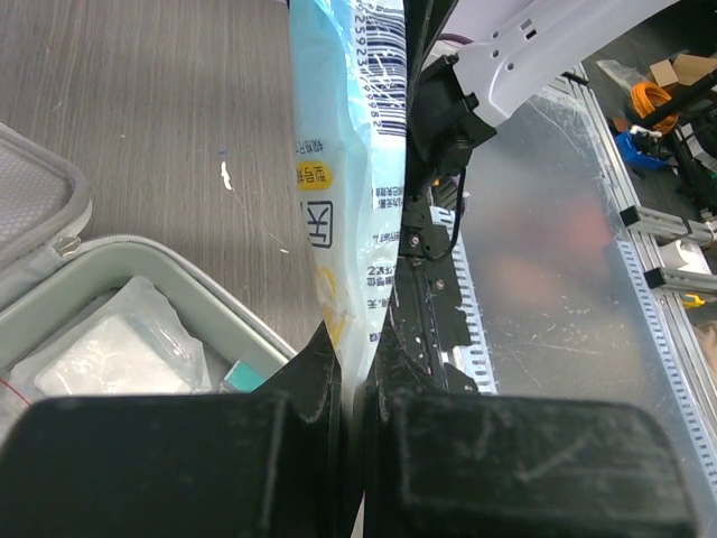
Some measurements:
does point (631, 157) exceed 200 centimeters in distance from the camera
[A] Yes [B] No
[A] Yes
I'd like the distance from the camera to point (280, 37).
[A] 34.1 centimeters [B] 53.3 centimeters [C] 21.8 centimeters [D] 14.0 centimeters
[B] 53.3 centimeters
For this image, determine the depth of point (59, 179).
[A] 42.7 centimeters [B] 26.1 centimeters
[B] 26.1 centimeters
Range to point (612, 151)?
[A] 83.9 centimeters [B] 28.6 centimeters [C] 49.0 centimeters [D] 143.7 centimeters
[A] 83.9 centimeters
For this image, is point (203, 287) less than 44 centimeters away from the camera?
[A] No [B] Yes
[B] Yes
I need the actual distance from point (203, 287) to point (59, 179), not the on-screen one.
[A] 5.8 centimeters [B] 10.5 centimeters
[B] 10.5 centimeters
